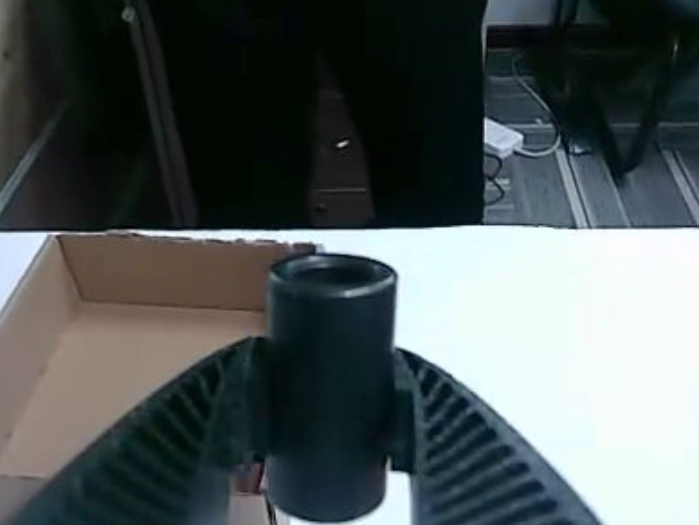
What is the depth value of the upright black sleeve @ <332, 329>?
117 mm.
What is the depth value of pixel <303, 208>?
1026 mm.
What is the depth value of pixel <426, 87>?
897 mm.
